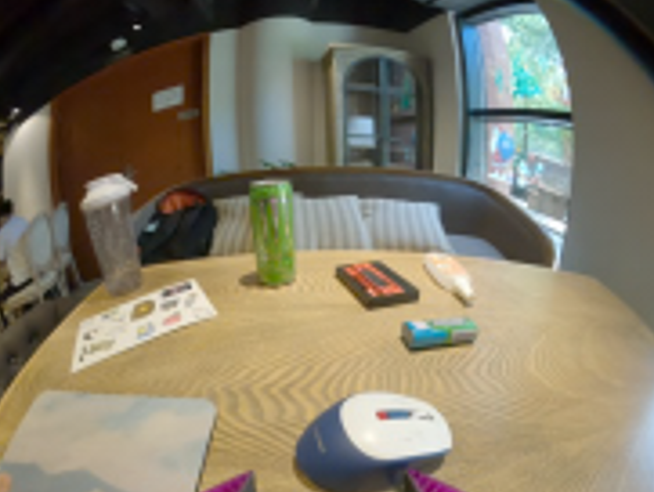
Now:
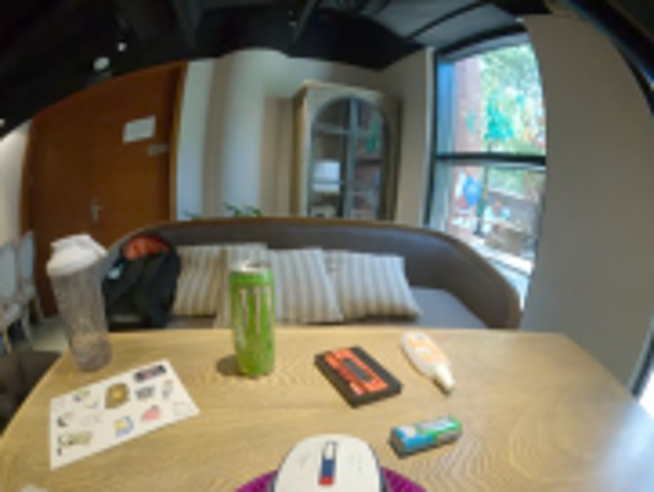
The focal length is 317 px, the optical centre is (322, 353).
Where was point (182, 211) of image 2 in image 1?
[218, 169]
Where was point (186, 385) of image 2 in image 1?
[208, 295]
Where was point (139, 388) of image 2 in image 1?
[164, 302]
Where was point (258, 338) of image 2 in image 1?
[276, 247]
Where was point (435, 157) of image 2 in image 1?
[468, 113]
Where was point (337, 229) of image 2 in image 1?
[370, 177]
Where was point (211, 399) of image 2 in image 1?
[231, 305]
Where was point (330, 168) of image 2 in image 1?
[364, 123]
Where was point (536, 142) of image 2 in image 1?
[561, 100]
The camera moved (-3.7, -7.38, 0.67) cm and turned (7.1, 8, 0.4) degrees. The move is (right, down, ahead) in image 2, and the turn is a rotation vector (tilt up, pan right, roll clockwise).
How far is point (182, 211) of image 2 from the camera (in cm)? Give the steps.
Same point in image 1: (218, 169)
Lens distortion: too large to triangulate
Depth by eye ≈ 242.7 cm
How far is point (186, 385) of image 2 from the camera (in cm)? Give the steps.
Same point in image 1: (208, 295)
Lens distortion: too large to triangulate
Depth by eye ≈ 41.2 cm
